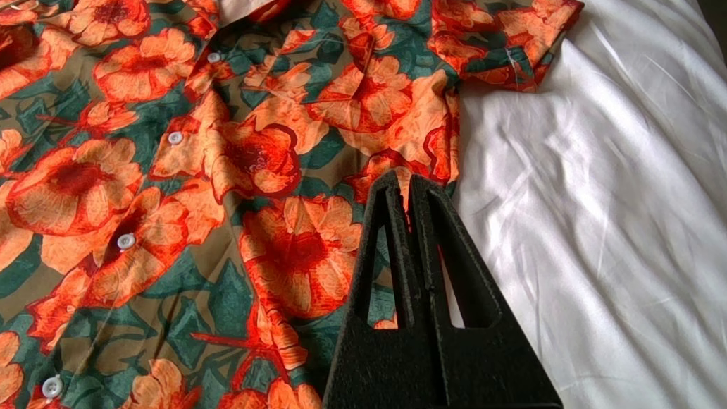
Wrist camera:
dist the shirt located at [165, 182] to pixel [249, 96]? approx. 115 mm
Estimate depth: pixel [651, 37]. approx. 449 mm
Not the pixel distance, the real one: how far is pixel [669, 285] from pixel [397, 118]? approx. 251 mm
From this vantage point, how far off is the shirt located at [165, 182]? approx. 387 mm
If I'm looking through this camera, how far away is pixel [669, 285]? approx. 313 mm
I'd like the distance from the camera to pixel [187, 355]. approx. 308 mm
